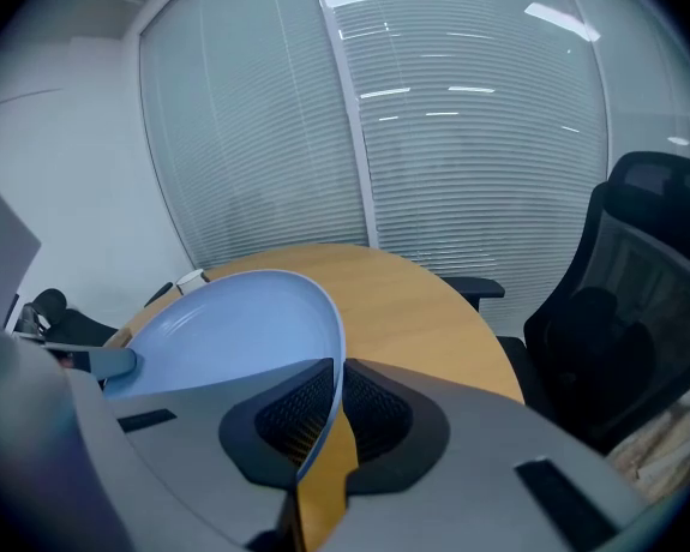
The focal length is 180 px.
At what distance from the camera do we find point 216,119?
1.616ft

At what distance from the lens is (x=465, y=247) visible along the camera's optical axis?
1.995 feet

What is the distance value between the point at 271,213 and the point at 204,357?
2.127ft

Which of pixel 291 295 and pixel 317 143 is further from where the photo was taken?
pixel 317 143

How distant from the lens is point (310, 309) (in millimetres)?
155

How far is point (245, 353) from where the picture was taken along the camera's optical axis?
0.157m

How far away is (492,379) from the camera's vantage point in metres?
0.149

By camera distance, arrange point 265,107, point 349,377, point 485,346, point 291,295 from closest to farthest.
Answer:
1. point 349,377
2. point 291,295
3. point 485,346
4. point 265,107

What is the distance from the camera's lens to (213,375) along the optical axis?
14.9 cm

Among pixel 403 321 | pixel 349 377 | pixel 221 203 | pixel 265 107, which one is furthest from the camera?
pixel 221 203

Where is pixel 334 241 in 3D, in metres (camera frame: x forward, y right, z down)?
(0.709, -0.043, -0.136)

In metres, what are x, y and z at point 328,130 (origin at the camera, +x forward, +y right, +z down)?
(0.494, -0.056, -0.482)

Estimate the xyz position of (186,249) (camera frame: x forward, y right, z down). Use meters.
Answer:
(0.875, -0.952, -0.151)

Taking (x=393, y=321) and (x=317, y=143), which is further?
(x=317, y=143)

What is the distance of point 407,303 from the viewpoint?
11.50 inches

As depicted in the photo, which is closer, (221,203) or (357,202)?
(357,202)

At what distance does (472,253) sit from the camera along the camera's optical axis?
615 mm

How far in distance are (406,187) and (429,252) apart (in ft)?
0.846

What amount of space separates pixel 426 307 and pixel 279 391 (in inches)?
10.17

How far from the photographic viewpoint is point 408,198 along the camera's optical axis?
562 millimetres

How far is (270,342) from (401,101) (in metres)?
0.682

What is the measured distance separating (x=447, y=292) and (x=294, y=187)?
1.992 feet

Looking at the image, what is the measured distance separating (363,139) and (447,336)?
1.890 feet
